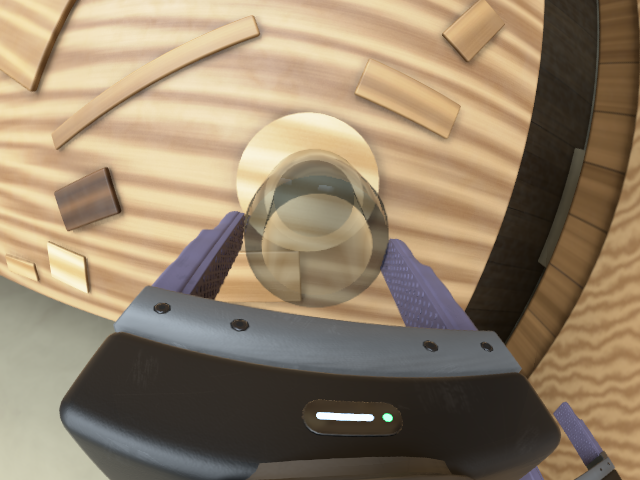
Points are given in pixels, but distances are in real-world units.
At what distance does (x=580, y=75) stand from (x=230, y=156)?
170.7 cm

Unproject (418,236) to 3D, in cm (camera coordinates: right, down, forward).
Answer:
(13.5, -0.5, 38.0)

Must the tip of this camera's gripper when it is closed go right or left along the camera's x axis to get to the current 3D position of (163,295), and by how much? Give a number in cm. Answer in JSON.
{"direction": "left", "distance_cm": 3.9}

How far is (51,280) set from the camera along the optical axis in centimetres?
38.4

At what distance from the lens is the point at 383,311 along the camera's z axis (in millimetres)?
425

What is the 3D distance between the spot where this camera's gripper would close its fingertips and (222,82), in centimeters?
24.4

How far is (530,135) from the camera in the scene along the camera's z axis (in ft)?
3.291

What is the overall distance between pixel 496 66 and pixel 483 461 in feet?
1.404

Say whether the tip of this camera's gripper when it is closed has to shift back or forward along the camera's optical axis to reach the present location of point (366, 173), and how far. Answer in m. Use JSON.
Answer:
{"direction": "forward", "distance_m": 0.145}

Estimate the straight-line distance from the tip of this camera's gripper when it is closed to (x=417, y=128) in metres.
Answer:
0.232

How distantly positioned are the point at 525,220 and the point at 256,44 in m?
1.399

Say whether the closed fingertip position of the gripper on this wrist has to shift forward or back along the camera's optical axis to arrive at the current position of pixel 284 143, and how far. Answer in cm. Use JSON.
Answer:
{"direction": "forward", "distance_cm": 12.8}

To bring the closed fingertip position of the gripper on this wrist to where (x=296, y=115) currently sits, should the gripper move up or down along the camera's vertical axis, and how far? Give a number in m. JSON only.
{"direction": "up", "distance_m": 0.141}

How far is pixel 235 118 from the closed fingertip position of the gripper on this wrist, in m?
0.216

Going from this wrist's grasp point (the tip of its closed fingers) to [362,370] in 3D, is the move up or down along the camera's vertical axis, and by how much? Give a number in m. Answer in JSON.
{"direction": "down", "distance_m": 0.028}

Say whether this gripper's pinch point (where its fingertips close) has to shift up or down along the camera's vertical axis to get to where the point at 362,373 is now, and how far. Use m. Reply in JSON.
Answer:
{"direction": "down", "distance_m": 0.028}

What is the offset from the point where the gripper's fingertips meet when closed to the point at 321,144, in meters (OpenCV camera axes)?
(0.005, -0.110, 0.130)

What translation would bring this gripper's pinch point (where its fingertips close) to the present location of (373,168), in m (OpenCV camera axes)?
(0.066, -0.086, 0.143)

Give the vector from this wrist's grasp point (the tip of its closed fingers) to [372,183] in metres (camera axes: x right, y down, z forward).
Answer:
(0.065, -0.069, 0.150)

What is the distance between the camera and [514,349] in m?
0.647
